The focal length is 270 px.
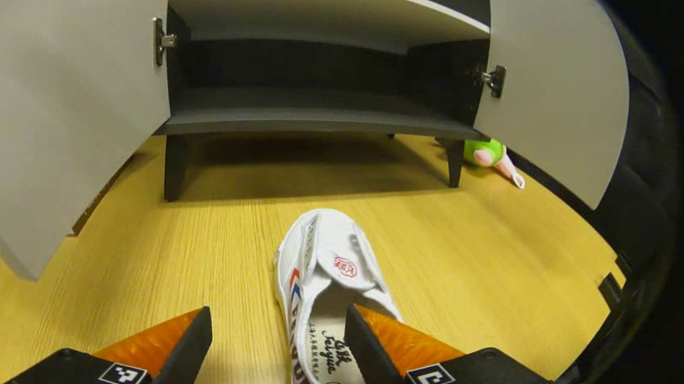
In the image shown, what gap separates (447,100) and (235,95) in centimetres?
36.9

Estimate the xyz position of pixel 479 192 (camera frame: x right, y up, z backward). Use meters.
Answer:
(0.262, 0.000, -0.459)

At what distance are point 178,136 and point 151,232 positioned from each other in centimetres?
13.8

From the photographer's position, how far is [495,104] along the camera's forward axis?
0.338 metres

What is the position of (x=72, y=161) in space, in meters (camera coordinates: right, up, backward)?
(-0.135, 0.020, -0.084)

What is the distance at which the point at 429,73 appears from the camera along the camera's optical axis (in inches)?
18.84

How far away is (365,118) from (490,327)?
0.313 m

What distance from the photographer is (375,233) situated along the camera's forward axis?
0.323 meters

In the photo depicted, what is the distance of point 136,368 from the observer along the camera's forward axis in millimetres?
54

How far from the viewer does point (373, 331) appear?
0.389 ft

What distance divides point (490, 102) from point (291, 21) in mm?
354

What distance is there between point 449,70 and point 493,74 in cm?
11.6

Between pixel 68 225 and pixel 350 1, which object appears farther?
pixel 350 1

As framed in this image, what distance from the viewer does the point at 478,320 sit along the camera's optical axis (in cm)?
22.5

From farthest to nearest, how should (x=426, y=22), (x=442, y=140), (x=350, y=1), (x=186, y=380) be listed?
(x=442, y=140) > (x=426, y=22) > (x=350, y=1) > (x=186, y=380)

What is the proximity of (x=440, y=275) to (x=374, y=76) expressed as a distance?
1.565ft

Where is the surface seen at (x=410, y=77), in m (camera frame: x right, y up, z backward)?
(0.166, 0.286, -0.541)

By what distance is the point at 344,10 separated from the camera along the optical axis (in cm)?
31.3

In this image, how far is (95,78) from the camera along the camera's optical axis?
0.093m

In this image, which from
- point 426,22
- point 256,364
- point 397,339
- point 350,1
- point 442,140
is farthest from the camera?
point 442,140

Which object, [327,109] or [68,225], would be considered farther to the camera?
[327,109]

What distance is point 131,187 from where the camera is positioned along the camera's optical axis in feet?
1.042

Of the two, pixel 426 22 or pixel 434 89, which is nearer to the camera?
pixel 426 22
